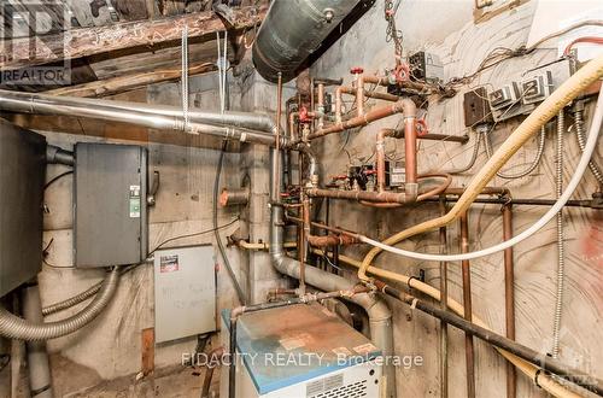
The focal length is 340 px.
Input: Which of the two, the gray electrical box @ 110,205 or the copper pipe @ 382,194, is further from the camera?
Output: It's the gray electrical box.
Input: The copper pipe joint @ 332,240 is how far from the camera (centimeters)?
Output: It's 152.9 cm away.
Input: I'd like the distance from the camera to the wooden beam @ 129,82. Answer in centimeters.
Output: Approximately 204.6 cm.
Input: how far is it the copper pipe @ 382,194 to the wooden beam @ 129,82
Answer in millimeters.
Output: The distance is about 1752 mm.
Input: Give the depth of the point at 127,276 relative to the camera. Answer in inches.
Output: The point at 127,276 sits about 85.8 in away.
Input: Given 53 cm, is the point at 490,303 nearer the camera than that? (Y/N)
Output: N
